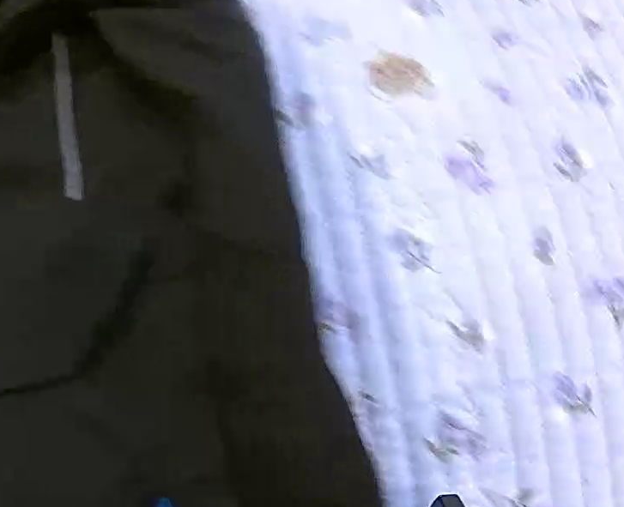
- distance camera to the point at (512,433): 17.7 centimeters
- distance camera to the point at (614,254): 19.4 centimeters
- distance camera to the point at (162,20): 20.0 centimeters
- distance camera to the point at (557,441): 17.3 centimeters
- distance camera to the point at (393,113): 22.6 centimeters
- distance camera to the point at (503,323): 19.0 centimeters
